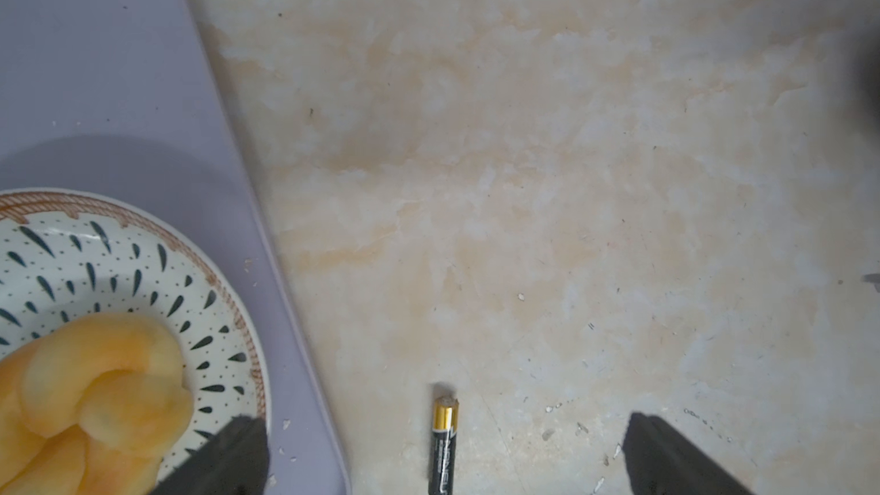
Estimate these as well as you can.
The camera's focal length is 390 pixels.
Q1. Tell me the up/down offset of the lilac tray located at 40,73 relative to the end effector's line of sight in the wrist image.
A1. Jog 5.3 cm up.

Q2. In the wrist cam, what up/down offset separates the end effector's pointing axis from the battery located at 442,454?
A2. Looks like 11.8 cm down.

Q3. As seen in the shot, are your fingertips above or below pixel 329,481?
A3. In the shot, the fingertips are above pixel 329,481.

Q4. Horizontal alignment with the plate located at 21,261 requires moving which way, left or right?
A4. For the plate located at 21,261, it's left.

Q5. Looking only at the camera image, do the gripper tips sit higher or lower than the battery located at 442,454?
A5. The gripper tips are higher in the camera image.

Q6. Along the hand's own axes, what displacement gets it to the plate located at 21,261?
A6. In the end effector's own frame, reaching the plate located at 21,261 takes a move of 20.9 cm to the left, 2.5 cm down and 10.1 cm forward.

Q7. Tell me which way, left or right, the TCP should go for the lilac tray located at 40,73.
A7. Should be left.

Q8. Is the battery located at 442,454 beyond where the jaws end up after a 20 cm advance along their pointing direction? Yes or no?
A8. No

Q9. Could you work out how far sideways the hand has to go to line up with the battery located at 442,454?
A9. 0.6 cm to the right to line up with the battery located at 442,454.

